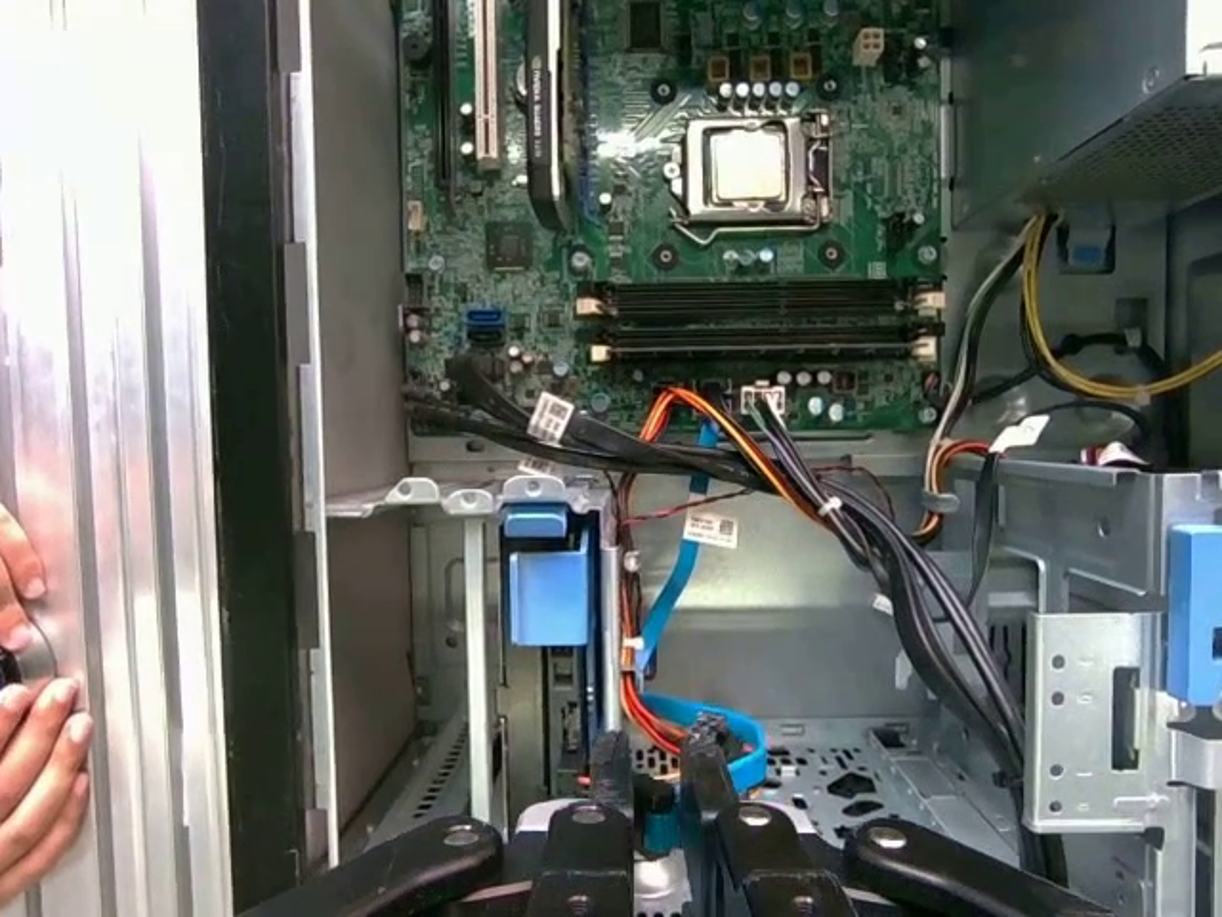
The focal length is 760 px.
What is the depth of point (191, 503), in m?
0.375
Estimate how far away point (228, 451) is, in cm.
19.4
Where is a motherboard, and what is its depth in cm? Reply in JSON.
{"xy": [663, 191], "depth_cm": 34.3}
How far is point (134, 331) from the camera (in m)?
0.370
